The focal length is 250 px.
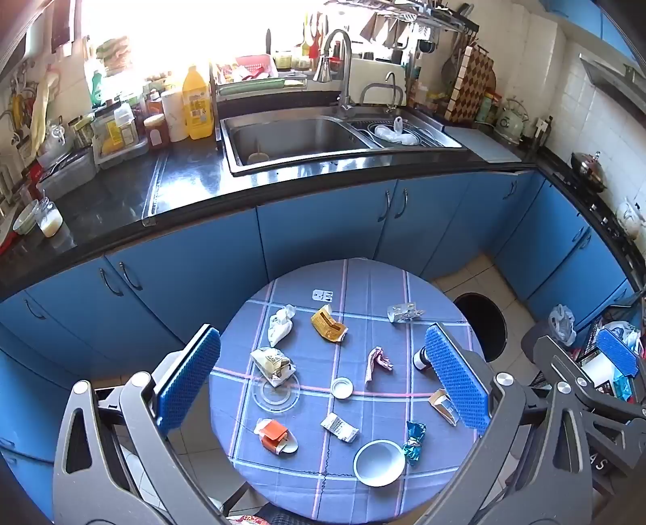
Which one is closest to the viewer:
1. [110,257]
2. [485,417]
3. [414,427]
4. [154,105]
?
[485,417]

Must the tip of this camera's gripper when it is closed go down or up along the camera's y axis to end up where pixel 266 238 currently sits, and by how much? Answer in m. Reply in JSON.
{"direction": "up", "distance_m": 0.086}

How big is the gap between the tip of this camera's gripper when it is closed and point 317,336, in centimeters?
37.4

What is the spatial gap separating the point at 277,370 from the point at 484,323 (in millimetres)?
665

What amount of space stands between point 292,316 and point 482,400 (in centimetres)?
44.7

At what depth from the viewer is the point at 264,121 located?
2.614 feet

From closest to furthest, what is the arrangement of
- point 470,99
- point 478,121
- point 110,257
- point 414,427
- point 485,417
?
point 485,417 < point 414,427 < point 110,257 < point 470,99 < point 478,121

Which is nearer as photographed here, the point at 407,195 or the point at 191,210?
the point at 191,210

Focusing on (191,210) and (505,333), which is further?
(505,333)

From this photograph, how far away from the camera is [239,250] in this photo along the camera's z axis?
57.4cm

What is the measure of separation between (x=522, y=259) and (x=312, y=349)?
4.881 ft

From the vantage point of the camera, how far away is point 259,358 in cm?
40.9

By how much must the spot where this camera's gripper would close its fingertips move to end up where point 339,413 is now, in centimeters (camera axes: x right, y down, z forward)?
(3.2, 24.4, 25.9)

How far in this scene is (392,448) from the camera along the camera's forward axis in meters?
0.31

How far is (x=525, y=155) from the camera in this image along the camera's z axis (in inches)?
38.23

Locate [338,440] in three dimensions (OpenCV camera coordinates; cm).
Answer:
(2.9, 32.0, 35.5)

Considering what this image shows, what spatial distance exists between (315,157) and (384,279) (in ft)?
1.10

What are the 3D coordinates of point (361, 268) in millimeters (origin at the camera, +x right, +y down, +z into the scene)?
(96, 21, 599)

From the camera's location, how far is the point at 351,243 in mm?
747

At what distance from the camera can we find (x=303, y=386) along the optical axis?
1.373 feet

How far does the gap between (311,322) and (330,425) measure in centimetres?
21.3

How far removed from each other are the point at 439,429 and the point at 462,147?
89.2 cm

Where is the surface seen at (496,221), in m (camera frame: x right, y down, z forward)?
(0.969, -0.209, 1.126)

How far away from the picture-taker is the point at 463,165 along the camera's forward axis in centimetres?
68.2

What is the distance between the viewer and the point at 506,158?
801 millimetres

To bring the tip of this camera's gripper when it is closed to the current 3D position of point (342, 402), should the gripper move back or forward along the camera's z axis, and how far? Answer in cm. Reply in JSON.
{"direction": "forward", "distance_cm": 27.2}

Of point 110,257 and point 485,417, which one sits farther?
point 110,257
